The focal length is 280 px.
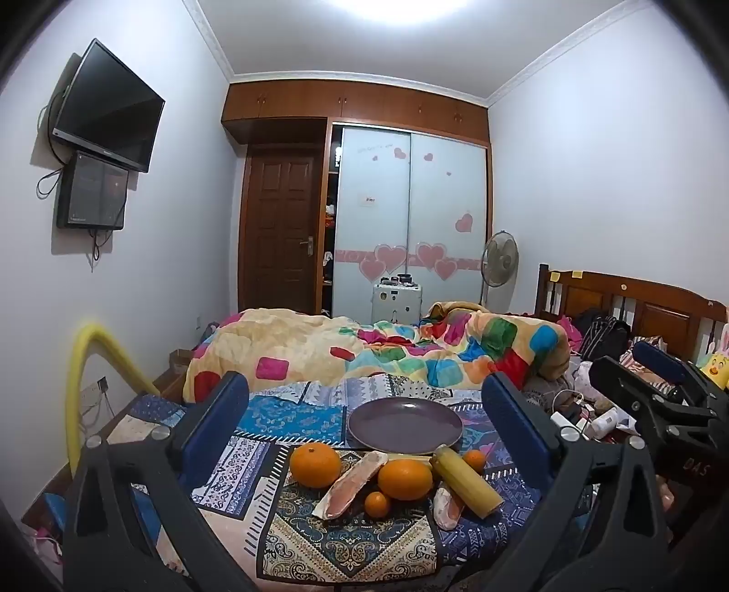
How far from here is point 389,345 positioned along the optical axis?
1.08 m

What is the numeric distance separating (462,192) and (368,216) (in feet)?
2.98

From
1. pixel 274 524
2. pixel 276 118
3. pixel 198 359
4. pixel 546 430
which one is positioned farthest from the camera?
pixel 276 118

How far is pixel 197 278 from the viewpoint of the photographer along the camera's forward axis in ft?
6.58

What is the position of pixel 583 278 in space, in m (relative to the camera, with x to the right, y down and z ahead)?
(1.279, -0.089, 1.277)

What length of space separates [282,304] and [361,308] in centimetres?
98.9

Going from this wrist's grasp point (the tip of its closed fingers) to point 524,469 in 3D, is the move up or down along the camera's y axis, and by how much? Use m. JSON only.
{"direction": "down", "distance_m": 0.024}

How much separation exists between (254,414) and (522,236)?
2.20 meters

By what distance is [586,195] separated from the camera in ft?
4.01

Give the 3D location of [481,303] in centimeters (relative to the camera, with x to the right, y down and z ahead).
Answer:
(94.2, 8.0, 214.5)

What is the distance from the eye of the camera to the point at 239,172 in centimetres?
264.6

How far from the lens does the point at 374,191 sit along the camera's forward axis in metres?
2.29

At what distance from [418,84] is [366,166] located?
1048mm

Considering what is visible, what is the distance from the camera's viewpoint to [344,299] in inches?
92.85

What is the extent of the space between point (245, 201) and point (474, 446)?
9.865 feet

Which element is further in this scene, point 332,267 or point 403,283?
point 332,267

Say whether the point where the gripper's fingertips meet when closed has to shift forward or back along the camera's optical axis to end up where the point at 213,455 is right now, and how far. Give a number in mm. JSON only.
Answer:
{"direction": "back", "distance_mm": 58}

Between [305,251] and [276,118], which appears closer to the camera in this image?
[276,118]

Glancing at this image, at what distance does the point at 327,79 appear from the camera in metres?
2.03

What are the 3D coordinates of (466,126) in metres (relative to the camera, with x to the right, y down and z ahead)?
(0.984, -1.632, 2.253)

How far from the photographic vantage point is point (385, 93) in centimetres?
211.7

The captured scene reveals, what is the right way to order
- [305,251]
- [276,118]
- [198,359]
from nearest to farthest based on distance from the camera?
[198,359] → [276,118] → [305,251]

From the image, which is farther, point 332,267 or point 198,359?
point 332,267

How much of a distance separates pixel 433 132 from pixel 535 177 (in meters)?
1.03

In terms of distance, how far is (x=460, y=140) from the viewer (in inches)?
89.17

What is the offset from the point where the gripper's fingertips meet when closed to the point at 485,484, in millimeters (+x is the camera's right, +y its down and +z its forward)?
(139, 188, 118)

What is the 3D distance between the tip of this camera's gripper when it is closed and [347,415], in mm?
416
